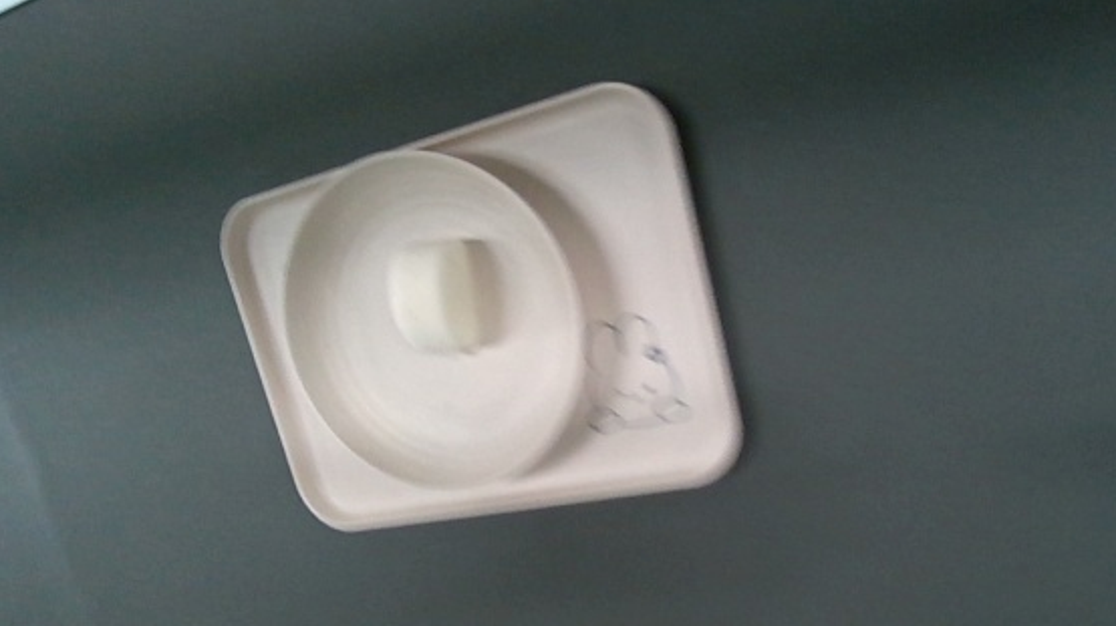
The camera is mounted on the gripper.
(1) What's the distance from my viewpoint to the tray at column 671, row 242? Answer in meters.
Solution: 0.412 m
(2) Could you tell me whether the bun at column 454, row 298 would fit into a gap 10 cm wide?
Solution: yes
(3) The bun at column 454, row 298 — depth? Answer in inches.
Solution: 17.0 in
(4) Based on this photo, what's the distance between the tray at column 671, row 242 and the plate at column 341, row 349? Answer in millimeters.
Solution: 220 mm
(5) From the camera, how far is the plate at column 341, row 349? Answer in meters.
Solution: 0.481 m
